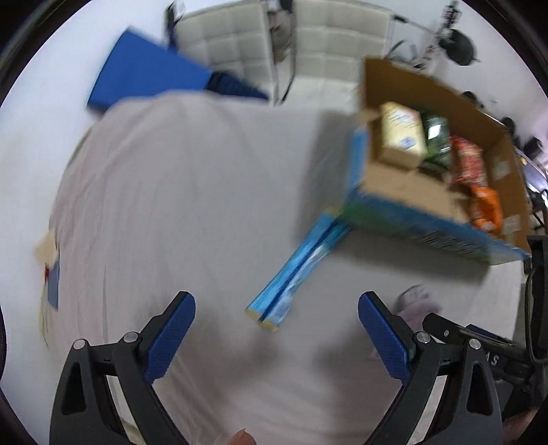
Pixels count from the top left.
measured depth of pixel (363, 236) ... 24 cm
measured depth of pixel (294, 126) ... 28 cm
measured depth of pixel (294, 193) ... 26 cm
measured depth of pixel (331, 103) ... 67 cm
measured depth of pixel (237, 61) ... 62 cm
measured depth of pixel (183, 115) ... 30 cm
